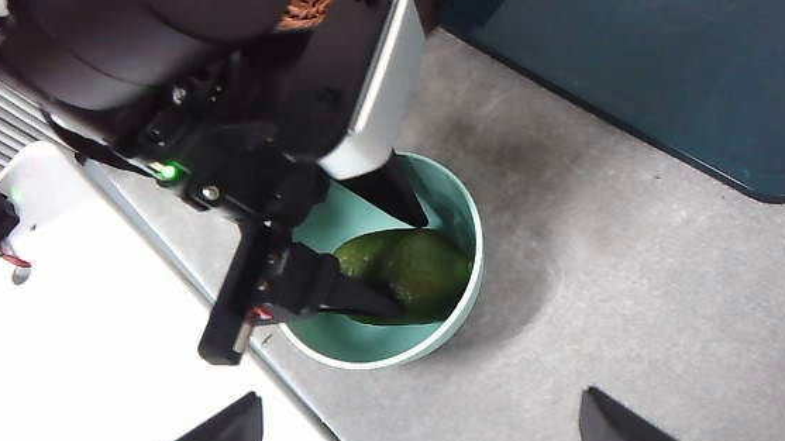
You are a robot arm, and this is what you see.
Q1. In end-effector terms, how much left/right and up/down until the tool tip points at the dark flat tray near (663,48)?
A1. 14.1 cm to the right and 5.1 cm up should do it.

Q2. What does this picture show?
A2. A black robotic gripper reaches into a pale green bowl holding a dark green, rounded object on a grey surface.

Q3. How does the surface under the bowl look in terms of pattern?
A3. Mottled, with lighter and darker patches

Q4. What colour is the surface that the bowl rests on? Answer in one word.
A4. Grey

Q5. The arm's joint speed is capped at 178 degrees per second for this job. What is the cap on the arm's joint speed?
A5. 178 degrees per second

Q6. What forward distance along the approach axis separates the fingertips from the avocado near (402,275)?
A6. About 19.2 cm.

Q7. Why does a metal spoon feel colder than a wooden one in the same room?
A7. Metal conducts heat away from your hand faster than wood does.

